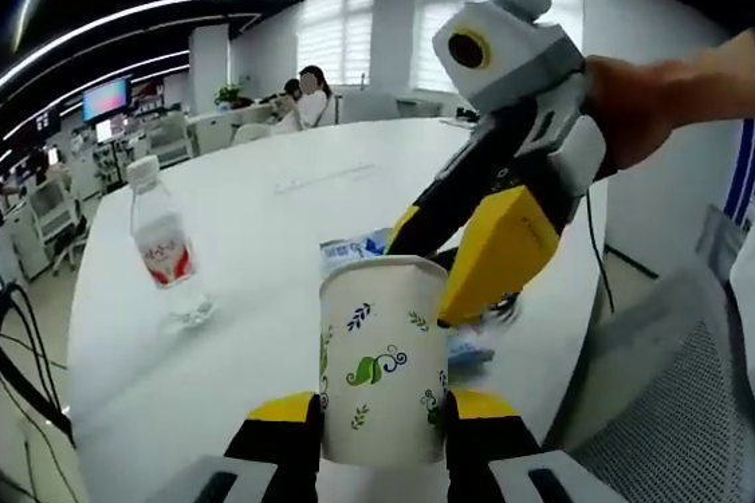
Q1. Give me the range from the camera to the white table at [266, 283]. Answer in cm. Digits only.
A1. 31.9

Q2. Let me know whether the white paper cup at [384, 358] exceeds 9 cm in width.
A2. No.

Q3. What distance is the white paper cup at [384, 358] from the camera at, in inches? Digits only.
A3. 3.9

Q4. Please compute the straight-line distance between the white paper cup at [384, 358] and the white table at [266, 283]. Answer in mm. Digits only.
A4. 260

